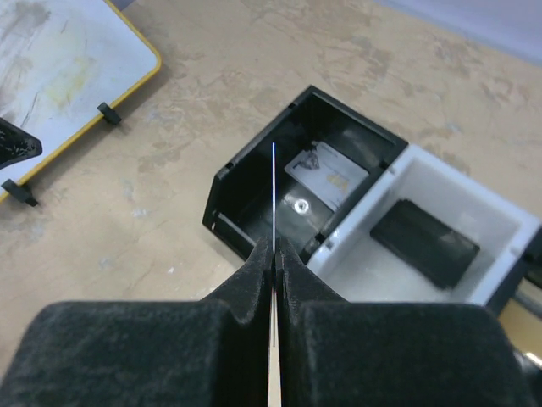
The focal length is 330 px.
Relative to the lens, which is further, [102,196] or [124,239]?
[102,196]

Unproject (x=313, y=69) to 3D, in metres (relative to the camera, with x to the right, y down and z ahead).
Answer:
(0.051, -0.190, 0.457)

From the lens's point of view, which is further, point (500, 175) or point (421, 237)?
point (500, 175)

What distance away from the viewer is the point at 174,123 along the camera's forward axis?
17.74 inches

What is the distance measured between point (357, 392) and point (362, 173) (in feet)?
1.189

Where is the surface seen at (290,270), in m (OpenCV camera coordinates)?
(0.004, 0.019, 0.101)

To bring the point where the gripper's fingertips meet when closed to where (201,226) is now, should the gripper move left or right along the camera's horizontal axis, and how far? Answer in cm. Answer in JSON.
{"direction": "left", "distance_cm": 8.5}

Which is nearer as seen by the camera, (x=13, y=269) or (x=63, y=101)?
(x=13, y=269)

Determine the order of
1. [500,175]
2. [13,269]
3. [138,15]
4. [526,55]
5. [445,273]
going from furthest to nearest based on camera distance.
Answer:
[138,15]
[526,55]
[13,269]
[500,175]
[445,273]

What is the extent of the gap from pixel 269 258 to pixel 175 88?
1.416ft

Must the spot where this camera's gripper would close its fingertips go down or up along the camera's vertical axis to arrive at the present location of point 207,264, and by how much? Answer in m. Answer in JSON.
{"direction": "down", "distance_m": 0.046}

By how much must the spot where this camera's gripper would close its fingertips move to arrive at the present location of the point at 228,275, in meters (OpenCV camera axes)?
(-0.051, 0.057, 0.207)

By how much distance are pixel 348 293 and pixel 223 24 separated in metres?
0.447

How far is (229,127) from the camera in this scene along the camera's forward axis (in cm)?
43.6

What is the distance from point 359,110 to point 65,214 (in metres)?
0.394

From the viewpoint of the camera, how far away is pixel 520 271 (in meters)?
0.247

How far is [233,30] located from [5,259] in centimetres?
44.3

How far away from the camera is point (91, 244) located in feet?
1.291

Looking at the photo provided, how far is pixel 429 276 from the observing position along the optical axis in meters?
0.325

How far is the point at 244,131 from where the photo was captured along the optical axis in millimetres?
430

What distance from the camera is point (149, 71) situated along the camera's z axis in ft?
1.511

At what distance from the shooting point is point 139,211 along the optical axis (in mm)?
403

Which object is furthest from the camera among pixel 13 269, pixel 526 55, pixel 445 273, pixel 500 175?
pixel 526 55

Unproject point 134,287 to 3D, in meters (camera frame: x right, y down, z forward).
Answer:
(-0.157, 0.087, 0.365)

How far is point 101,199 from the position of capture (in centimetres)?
41.7

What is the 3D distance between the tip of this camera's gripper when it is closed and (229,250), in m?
0.226

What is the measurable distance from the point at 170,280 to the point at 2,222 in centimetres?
25.1
